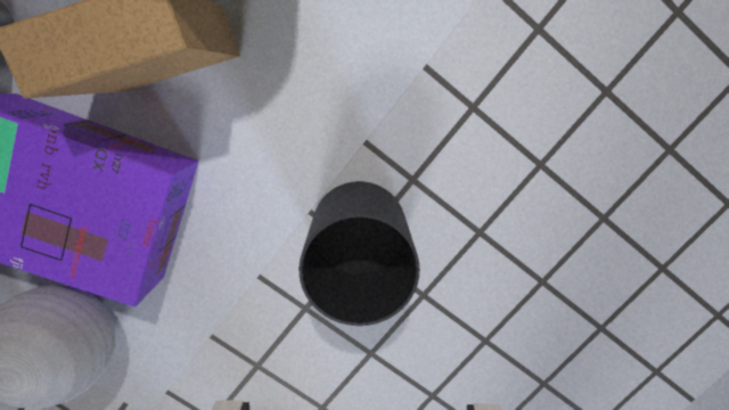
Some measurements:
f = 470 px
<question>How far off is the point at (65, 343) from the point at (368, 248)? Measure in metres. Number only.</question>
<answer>0.16</answer>
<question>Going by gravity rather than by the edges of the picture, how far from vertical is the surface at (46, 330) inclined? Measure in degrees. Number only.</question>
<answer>40</answer>
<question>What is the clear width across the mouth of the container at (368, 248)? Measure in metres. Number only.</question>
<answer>0.05</answer>
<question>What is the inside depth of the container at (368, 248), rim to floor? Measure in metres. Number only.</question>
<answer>0.06</answer>
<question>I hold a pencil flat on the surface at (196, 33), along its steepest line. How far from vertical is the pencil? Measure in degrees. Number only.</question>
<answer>0</answer>
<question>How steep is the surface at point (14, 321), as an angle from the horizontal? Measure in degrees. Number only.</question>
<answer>51</answer>
